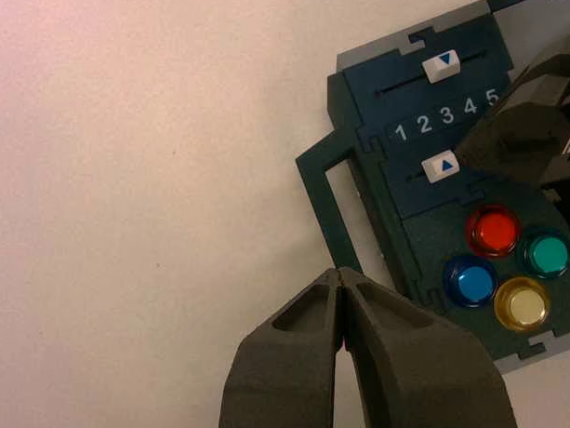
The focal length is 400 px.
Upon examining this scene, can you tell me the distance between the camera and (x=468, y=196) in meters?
0.236

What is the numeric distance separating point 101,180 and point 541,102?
32.5 centimetres

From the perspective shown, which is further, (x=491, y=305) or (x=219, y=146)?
(x=219, y=146)

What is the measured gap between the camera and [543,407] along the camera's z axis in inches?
12.16

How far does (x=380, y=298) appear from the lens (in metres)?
0.108

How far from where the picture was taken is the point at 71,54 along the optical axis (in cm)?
35.7

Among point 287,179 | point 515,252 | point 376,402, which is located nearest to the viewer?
point 376,402

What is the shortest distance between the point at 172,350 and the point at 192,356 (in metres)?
0.018

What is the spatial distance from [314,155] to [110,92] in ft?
0.684

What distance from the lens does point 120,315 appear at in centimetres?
34.8

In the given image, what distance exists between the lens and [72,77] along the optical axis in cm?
35.6

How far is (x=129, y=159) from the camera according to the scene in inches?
13.76

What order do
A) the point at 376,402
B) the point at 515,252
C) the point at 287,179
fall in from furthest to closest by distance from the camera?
the point at 287,179
the point at 515,252
the point at 376,402

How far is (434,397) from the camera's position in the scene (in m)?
0.068

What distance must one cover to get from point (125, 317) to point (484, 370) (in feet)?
1.084

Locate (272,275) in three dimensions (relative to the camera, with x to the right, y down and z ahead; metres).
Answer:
(-0.009, 0.051, 0.335)

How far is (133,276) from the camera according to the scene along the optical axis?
34.7 cm

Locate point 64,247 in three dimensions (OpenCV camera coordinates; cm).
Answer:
(-18.6, 2.9, 35.4)

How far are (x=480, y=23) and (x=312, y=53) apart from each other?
0.451 ft

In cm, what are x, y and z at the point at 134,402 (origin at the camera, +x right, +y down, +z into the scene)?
(-12.6, 15.8, 34.5)

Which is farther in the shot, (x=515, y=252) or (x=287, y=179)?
(x=287, y=179)

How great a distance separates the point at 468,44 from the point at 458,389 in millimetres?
232

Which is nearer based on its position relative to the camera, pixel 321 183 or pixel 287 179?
pixel 321 183
